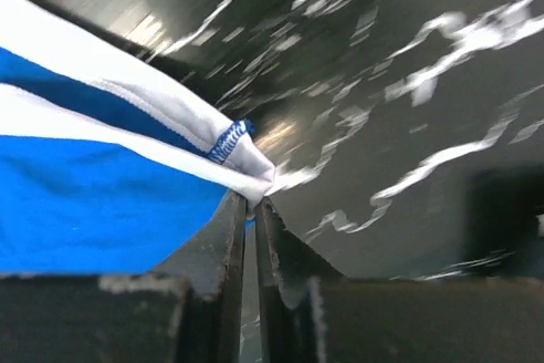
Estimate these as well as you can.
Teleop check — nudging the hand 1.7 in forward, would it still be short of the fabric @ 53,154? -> no
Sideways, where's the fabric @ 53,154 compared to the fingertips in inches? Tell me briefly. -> 2.8 in to the left, approximately.
